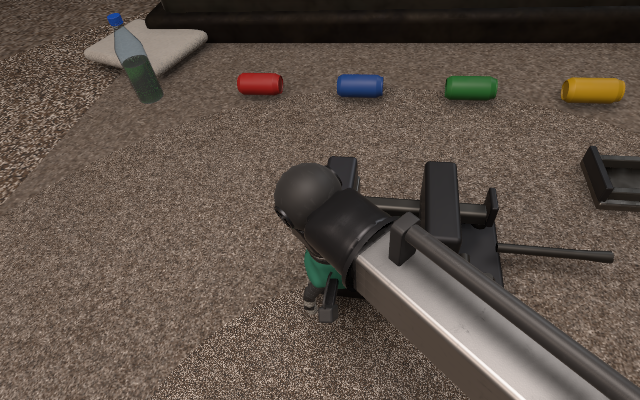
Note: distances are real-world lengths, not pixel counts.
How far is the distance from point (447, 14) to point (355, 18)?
272 mm

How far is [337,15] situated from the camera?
123.0 centimetres

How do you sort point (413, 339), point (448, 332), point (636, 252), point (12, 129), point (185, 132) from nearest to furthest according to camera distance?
point (448, 332)
point (413, 339)
point (636, 252)
point (185, 132)
point (12, 129)

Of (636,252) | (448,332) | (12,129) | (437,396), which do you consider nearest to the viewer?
(448,332)

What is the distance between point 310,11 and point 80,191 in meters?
0.848

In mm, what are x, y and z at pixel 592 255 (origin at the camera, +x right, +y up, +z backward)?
(425, -87, -618)

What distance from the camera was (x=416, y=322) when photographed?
0.306 meters

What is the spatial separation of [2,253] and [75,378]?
370mm

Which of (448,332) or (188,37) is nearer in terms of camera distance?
(448,332)

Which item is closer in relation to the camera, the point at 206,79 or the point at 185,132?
the point at 185,132

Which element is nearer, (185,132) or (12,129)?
(185,132)

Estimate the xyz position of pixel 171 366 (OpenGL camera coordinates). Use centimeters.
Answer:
(-23.8, -26.7, -63.4)

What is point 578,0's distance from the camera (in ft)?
3.625

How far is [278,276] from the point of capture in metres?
0.726

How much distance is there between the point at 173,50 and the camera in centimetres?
124.5

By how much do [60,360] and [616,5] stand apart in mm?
1553

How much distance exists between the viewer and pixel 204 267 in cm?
75.4

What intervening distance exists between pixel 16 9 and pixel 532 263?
2.287 metres

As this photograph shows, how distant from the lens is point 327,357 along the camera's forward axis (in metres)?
0.621

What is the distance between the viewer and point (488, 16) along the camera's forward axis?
1150mm

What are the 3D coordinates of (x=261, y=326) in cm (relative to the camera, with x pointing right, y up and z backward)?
(-9.8, -21.3, -66.5)

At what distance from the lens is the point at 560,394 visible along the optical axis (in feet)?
0.826

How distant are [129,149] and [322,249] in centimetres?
82.8
